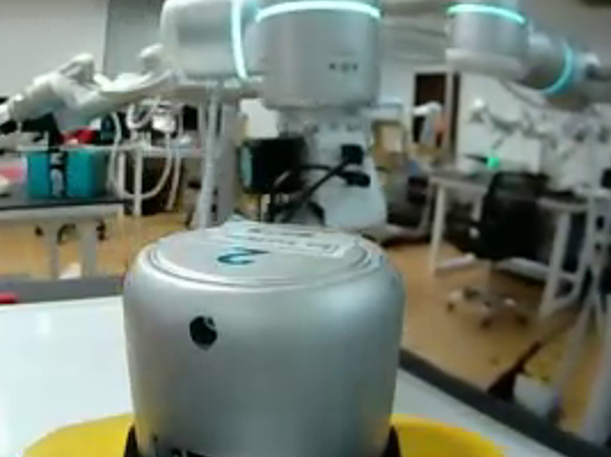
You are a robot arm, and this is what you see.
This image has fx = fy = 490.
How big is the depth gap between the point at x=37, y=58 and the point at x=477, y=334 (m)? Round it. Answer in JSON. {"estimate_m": 1.8}
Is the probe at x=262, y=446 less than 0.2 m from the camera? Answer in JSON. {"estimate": true}
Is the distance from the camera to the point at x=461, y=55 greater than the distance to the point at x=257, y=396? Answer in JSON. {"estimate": true}
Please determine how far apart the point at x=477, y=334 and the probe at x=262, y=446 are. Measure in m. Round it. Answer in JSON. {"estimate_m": 2.7}
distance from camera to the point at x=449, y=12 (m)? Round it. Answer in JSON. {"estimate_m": 0.7}
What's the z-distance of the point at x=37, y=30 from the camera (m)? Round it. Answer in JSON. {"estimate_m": 4.2}
